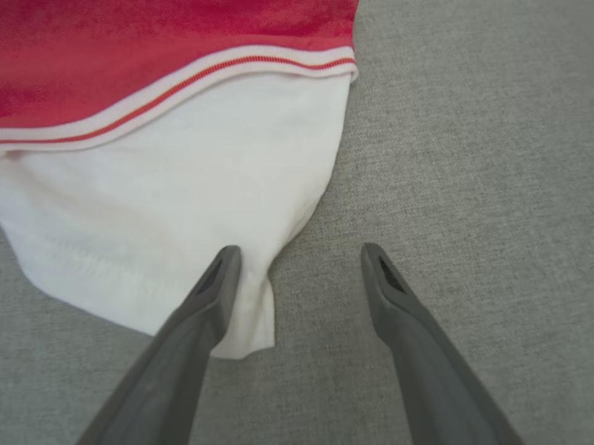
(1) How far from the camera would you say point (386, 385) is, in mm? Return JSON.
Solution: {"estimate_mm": 95}
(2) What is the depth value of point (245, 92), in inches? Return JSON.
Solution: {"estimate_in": 5.0}
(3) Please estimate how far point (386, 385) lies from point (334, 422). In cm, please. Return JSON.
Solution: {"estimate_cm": 2.0}
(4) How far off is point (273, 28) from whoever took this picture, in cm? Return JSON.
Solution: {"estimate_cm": 13.1}
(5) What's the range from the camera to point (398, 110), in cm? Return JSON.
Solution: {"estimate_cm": 12.9}
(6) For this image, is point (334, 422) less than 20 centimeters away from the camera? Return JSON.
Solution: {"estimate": true}
